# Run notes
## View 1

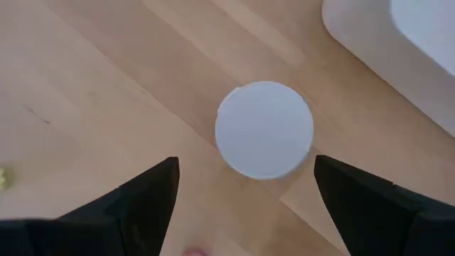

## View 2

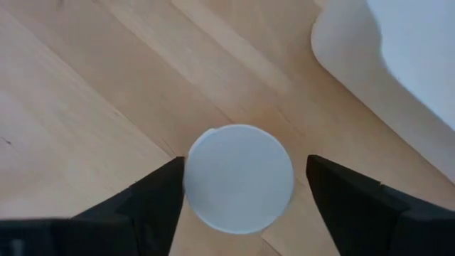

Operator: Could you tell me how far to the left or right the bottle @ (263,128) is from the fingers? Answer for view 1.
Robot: 0.7 centimetres to the right
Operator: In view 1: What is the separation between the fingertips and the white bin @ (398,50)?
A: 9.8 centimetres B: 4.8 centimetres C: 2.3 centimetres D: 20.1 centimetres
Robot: A
